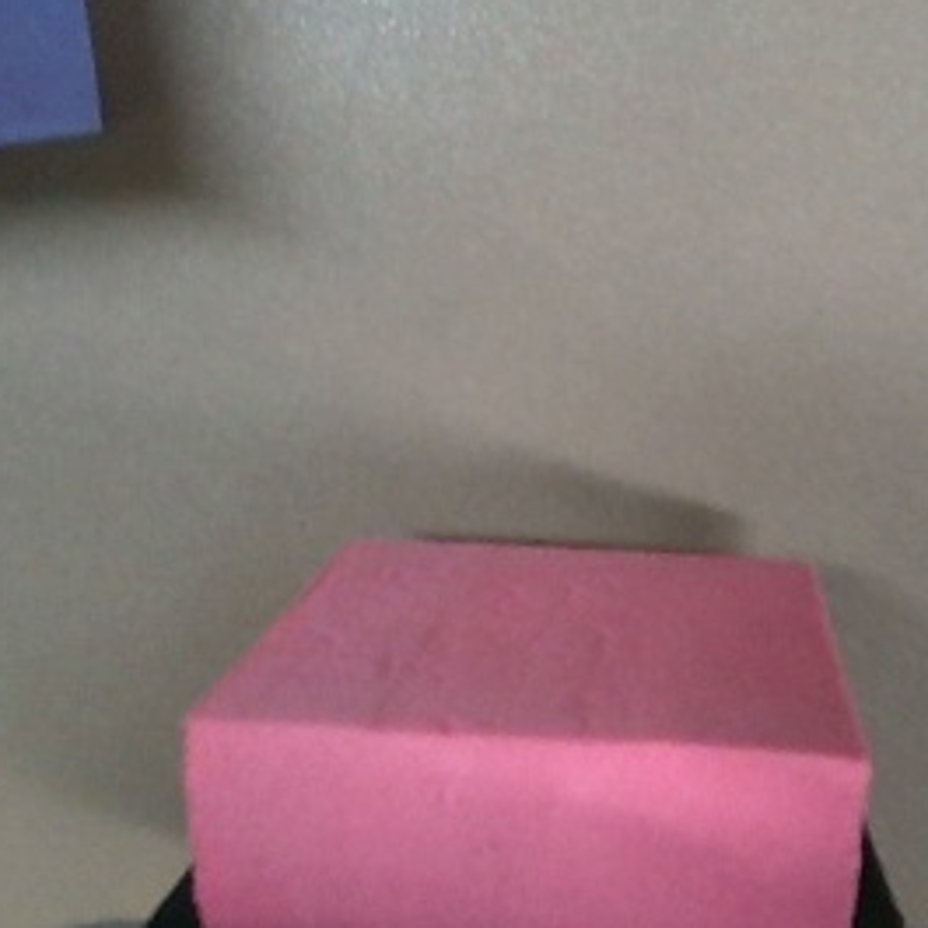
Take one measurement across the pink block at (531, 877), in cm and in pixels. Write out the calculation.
Physical span: about 5.8 cm
Opposite edges: (197, 877), (852, 877)
Span in pixels = 852 - 197 = 655 px
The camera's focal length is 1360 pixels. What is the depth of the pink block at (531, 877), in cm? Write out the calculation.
Depth = focal length * physical span / span in pixels = 1360 * 5.8 / 655 = 12.0 cm
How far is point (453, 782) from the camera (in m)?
0.116
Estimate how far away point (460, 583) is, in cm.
15.7
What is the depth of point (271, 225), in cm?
18.9
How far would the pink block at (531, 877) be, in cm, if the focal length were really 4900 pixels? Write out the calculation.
Depth = focal length * physical span / span in pixels = 4900 * 5.8 / 655 = 43.4 cm
